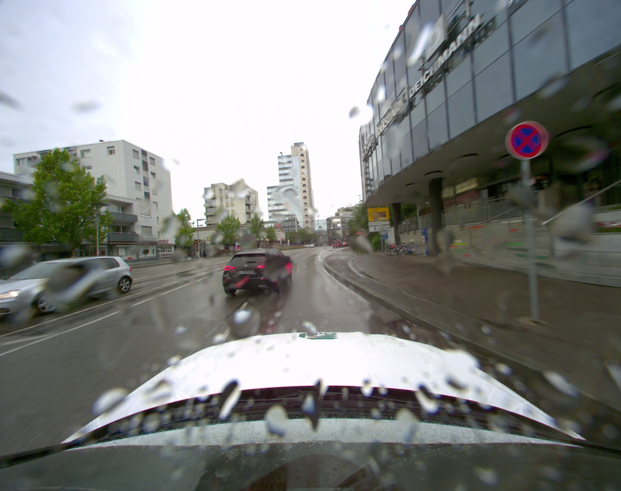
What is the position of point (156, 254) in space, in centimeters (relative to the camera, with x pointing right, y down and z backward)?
(-2524, 171, -3695)

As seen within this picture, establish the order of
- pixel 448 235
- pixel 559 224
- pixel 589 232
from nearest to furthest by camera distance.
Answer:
pixel 589 232, pixel 559 224, pixel 448 235

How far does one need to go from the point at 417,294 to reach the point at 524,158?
11.5 feet

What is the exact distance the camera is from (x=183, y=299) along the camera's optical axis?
284 inches

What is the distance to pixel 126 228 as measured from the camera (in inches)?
1317

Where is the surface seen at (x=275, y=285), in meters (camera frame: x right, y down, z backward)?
(-1.12, 1.17, -6.66)

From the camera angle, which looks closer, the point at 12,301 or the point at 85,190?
the point at 12,301

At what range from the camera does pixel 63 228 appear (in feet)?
67.1

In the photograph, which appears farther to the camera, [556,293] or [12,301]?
[12,301]

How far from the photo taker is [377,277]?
8865 mm

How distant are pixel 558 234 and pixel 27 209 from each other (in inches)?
1338

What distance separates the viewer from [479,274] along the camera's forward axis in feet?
24.7

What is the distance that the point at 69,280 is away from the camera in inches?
274

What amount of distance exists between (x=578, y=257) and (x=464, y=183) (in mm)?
4635

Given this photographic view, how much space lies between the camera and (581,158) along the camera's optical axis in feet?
11.6

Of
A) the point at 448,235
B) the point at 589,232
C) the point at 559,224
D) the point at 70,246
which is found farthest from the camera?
the point at 70,246

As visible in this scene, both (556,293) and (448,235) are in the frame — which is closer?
(556,293)

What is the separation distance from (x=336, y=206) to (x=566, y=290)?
23968 mm

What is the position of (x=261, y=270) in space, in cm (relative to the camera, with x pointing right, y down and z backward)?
(-152, 73, -659)

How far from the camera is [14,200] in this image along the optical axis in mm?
21014

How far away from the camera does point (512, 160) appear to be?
395cm

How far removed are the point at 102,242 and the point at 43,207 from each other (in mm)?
5338

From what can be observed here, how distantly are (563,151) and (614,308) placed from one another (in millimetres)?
2760
